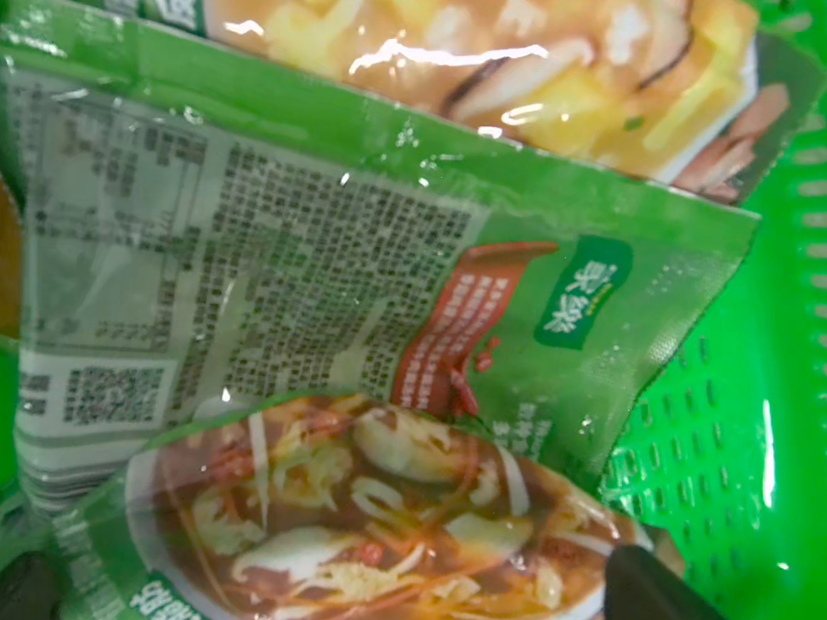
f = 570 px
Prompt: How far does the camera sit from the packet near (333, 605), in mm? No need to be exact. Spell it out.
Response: ninety-nine millimetres

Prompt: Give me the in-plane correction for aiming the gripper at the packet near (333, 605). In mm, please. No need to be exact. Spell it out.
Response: zero millimetres right and seven millimetres down

